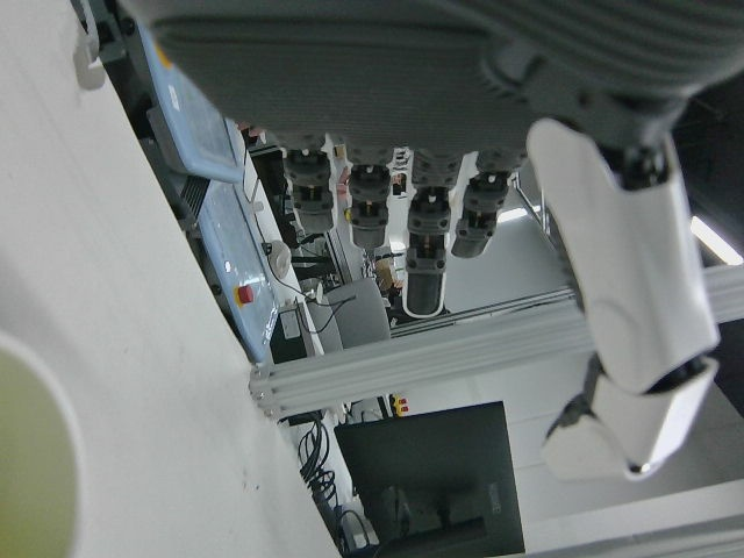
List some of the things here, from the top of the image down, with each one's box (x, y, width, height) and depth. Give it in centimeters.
- aluminum profile beam: [250, 266, 494, 153], 60.1 cm
- red emergency stop button: [235, 285, 20, 21], 81.9 cm
- black monitor: [335, 402, 189, 156], 109.4 cm

